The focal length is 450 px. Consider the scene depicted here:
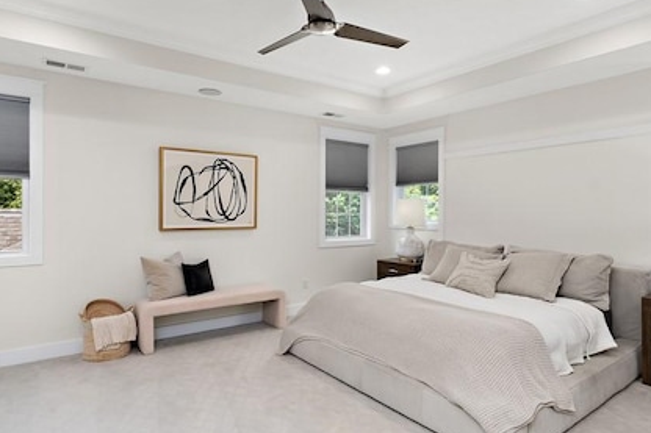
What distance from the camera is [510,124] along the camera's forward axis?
185 inches

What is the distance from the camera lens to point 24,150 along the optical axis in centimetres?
385

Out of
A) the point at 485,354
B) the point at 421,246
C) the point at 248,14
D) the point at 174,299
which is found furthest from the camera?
the point at 421,246

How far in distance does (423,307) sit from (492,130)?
2.58m

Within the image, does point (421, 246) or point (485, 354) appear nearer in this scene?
point (485, 354)

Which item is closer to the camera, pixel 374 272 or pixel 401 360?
pixel 401 360

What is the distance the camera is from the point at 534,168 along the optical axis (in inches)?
177

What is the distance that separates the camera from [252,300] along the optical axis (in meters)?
4.66

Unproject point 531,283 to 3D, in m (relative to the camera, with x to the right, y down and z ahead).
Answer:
(1.71, 0.56, 3.68)

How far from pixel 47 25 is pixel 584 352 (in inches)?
179

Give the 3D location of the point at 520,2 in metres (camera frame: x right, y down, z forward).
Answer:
(1.37, -1.50, 3.08)

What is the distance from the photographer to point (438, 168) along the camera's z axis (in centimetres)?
548

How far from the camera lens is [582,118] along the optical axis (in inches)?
162

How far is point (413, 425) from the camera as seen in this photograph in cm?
272

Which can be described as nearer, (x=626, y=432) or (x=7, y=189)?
(x=626, y=432)

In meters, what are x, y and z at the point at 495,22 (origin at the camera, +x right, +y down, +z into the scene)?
(1.32, -1.51, 3.42)

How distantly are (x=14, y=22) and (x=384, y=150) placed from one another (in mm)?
4326

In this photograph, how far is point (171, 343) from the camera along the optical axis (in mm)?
4392

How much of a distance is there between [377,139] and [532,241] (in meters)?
2.56

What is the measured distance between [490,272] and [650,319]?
3.80 feet

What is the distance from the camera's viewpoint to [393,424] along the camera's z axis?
2736 millimetres

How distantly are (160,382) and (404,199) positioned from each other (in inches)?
142

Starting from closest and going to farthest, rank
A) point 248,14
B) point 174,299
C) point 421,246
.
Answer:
point 248,14, point 174,299, point 421,246
